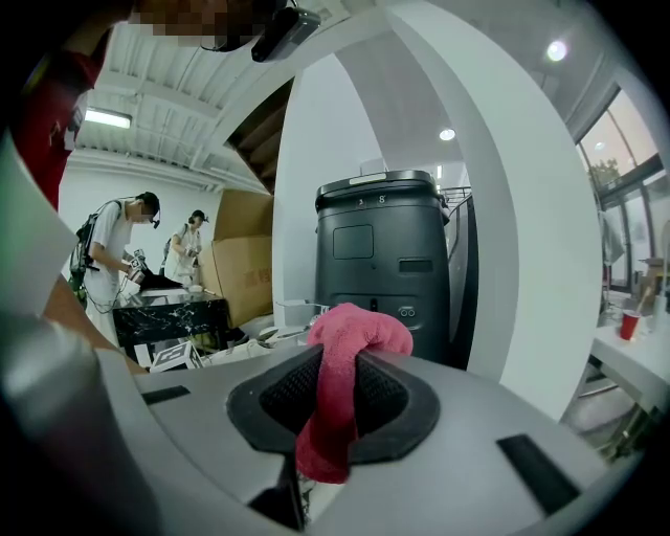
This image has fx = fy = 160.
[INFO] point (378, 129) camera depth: 286.8 cm.
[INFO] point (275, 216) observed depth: 78.8 cm.
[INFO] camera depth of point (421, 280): 49.2 cm.
